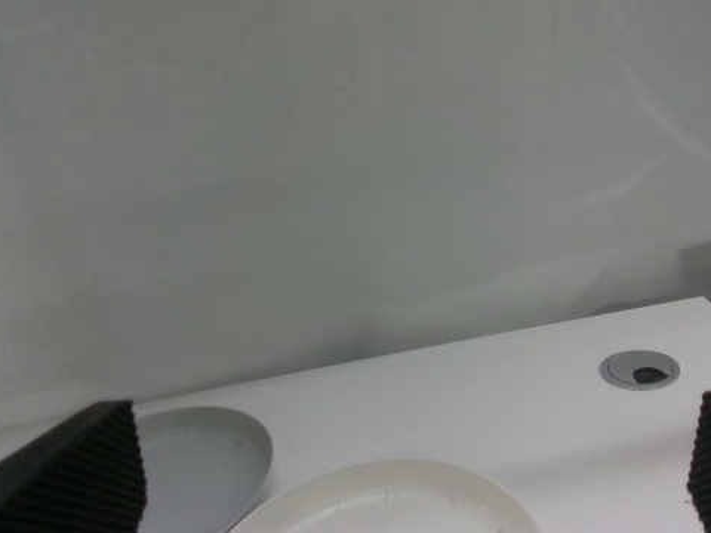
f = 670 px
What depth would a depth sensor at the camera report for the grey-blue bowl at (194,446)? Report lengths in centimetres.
51.9

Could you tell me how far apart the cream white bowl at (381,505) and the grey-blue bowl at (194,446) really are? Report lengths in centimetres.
17.5

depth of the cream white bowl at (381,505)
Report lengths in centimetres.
41.3

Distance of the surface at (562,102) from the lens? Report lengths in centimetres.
58.0

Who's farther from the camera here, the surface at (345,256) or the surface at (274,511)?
surface at (345,256)

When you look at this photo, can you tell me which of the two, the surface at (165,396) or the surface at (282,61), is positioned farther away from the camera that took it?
surface at (165,396)

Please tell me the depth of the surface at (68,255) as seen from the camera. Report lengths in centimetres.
57.2

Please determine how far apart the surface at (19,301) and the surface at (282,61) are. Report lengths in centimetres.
29.7

